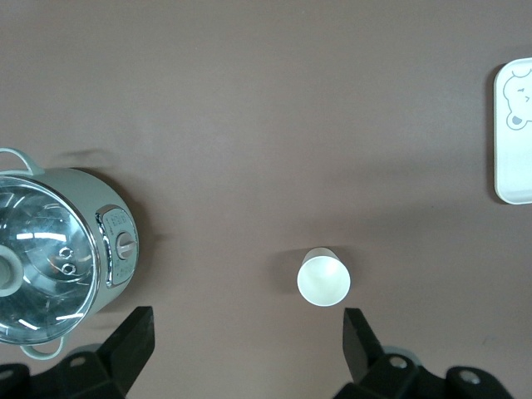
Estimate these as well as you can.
Q1. What width must the gripper clear to close on the cup? A rough figure will do.
A1. 3 inches

Q2. From where this photo was taken, how far away is the cup? A rough figure will do.
A2. 18 inches

